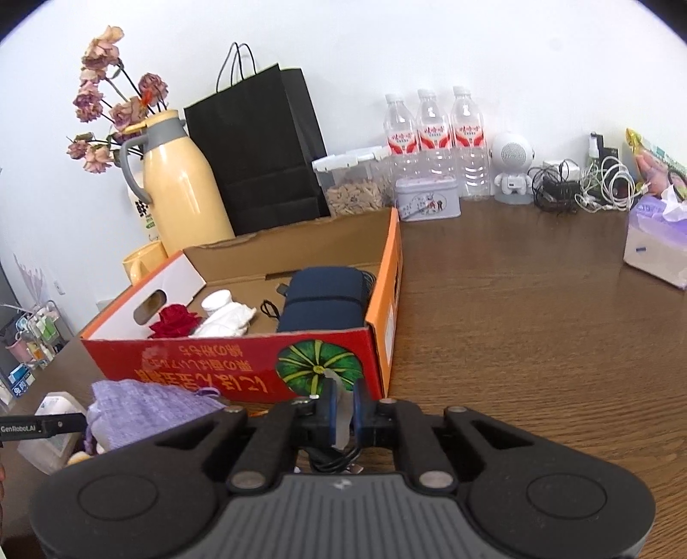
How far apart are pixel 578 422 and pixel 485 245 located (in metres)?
0.281

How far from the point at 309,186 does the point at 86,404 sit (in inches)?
19.45

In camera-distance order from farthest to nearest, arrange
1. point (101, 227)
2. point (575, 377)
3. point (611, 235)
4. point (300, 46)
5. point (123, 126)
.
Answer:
point (101, 227) > point (300, 46) > point (123, 126) > point (611, 235) > point (575, 377)

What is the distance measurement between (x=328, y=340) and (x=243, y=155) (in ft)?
1.685

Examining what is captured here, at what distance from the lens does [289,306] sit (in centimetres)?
26.0

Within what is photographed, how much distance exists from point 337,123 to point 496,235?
390mm

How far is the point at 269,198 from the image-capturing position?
597 mm

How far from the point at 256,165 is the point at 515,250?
470 mm

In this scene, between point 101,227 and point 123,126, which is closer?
point 123,126

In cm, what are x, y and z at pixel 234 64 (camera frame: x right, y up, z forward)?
(-23.8, 48.4, 56.4)

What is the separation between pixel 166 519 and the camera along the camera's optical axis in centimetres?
3.6

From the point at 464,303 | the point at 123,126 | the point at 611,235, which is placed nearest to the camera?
the point at 464,303

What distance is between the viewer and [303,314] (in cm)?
24.7

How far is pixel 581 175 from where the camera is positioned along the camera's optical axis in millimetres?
451

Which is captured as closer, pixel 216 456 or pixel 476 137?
pixel 216 456

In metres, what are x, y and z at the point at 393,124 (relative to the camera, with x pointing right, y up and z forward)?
(0.091, 0.290, 0.542)

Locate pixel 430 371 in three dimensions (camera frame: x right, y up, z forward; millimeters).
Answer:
(65, -68, 225)

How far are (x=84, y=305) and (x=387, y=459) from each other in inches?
66.09

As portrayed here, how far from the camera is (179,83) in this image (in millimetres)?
611

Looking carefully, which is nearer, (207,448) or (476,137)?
(207,448)

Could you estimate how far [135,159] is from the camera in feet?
2.460

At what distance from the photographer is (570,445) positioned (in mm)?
136

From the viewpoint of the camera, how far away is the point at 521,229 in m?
0.415
